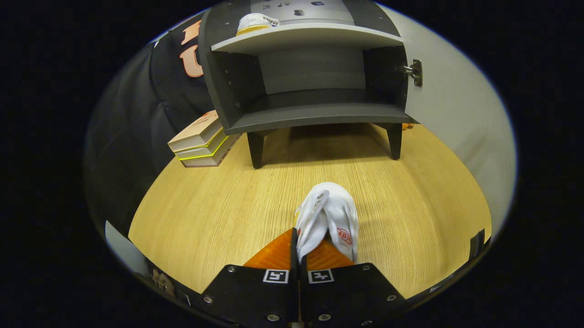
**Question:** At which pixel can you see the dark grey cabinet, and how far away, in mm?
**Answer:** column 315, row 116, 207 millimeters

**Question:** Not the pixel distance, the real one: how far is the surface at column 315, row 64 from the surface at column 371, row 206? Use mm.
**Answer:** 462 millimeters

